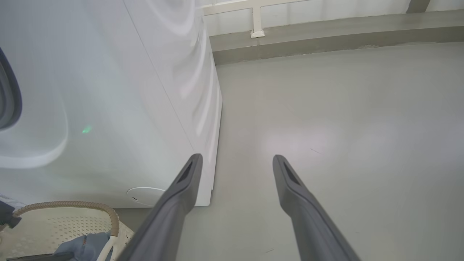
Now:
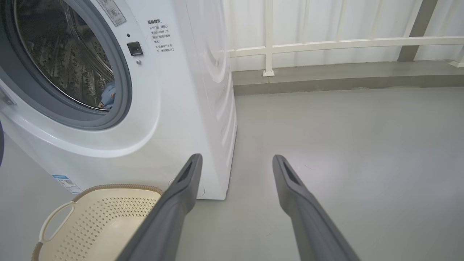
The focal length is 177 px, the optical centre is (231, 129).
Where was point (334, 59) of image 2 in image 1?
[335, 13]
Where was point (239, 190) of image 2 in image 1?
[228, 188]
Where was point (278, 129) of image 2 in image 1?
[272, 103]
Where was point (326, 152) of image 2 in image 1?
[334, 129]
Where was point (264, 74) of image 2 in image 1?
[252, 34]
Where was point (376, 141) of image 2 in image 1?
[394, 111]
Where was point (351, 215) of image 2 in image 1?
[377, 214]
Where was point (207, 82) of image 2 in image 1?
[149, 31]
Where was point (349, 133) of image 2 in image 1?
[360, 102]
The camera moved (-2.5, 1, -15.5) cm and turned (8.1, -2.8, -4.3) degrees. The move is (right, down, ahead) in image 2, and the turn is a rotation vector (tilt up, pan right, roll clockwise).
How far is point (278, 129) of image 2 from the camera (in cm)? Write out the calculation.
In image 1: (272, 103)
Lens distortion: small
With the camera's turn undone = (272, 103) rotated by (-8.1, 2.8, 4.3) degrees = (282, 131)
Disparity in x = 282 - 278 = 4 px, too small to triangulate
Estimated depth ≈ 78.9 cm
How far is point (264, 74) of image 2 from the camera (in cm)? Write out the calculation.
In image 1: (252, 34)
Lens distortion: small
With the camera's turn undone = (252, 34) rotated by (-8.1, 2.8, 4.3) degrees = (265, 66)
Disparity in y = 66 - 74 = -8 px, too small to triangulate
Estimated depth ≈ 107.0 cm
